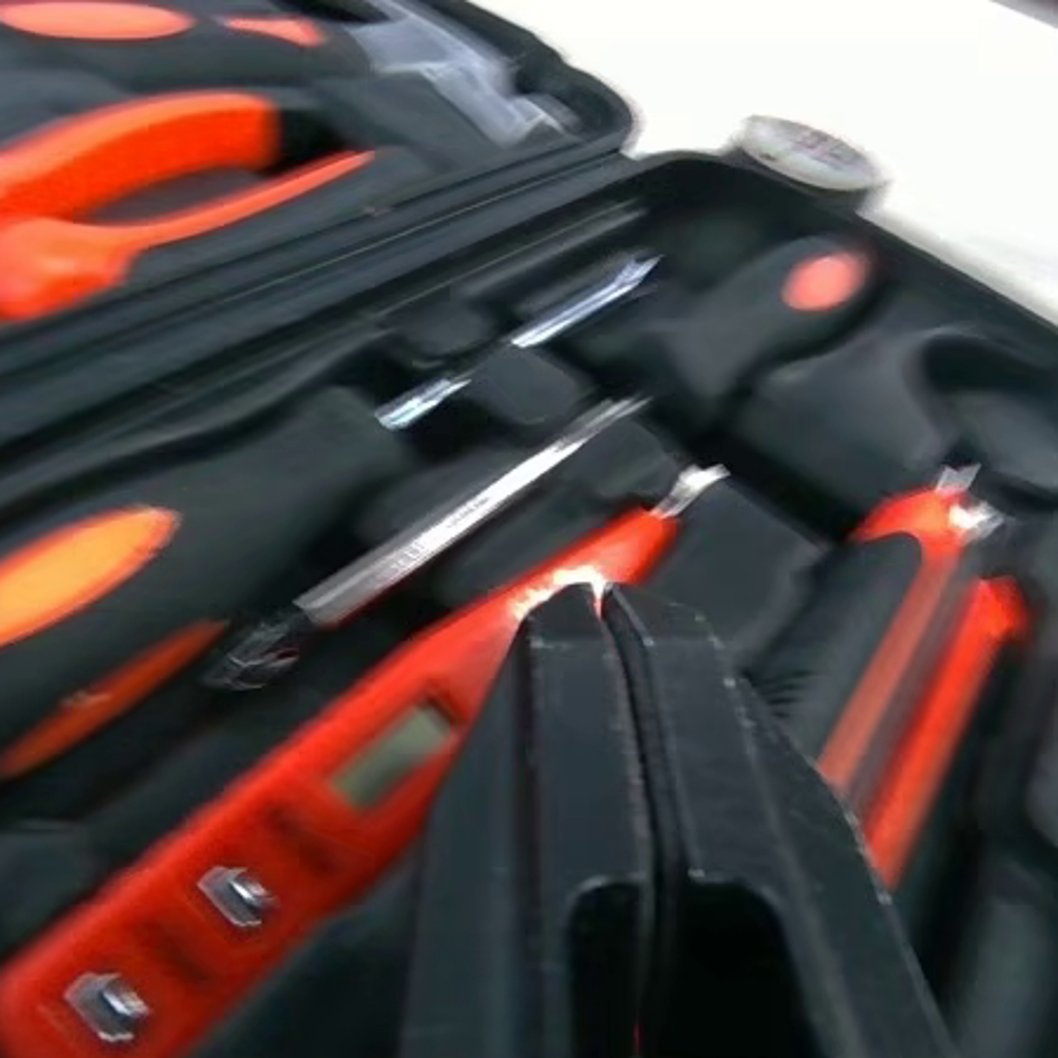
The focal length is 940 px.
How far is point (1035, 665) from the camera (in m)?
0.139
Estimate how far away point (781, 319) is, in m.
0.189
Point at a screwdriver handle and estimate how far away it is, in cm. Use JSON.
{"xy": [31, 642], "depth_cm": 10.6}
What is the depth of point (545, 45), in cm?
24.6
